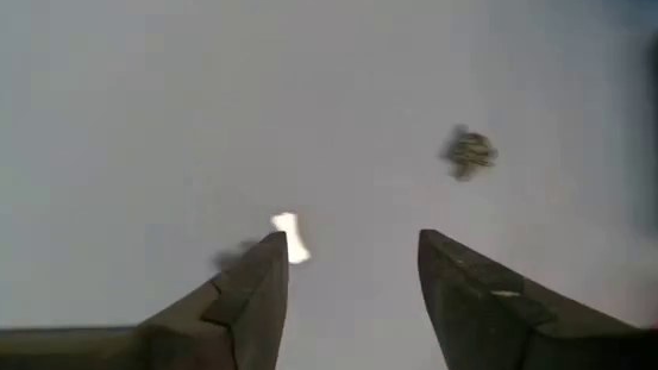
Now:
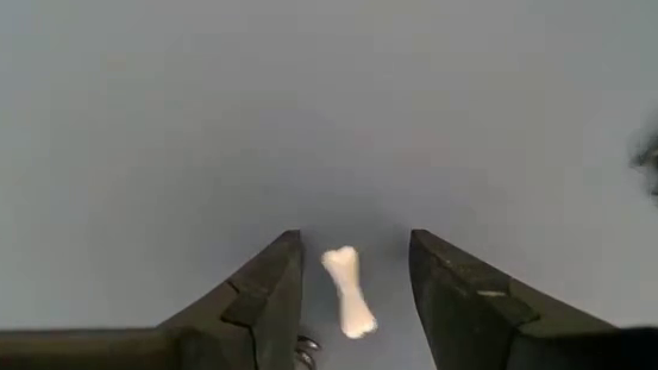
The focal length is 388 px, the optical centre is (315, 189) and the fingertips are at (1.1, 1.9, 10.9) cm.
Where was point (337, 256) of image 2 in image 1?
[280, 219]
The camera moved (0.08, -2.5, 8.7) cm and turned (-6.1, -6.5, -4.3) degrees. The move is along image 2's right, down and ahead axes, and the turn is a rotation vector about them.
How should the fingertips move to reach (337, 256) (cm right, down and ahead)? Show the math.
Same point in image 1: (280, 219)
Lens distortion: small
With the camera's turn undone = (280, 219) rotated by (6.1, 6.5, 4.3) degrees = (324, 177)
Disparity in y = 177 - 256 = -79 px
Pixels from centre = 177 - 189 = -12 px
Depth = (focal length * move down - pixels from centre * move ahead) / disparity = (388 * (-2.5) - (-12) * 8.7) / (-79) = (-970 - (-104.4)) / (-79) = -865.6 / (-79) = 11.0 cm
Right of the camera = (x - centre x) * depth / focal length = (337 - 315) * 11.0 / 388 = 0.6 cm
Down from the camera = (y - centre y) * depth / focal length = (256 - 189) * 11.0 / 388 = 1.9 cm
Offset = (right, down, depth) - fingertips = (0.6, 1.9, 11.0) - (1.1, 1.9, 10.9) = (-0.5, 0.0, 0.1) cm
Between the fingers? yes
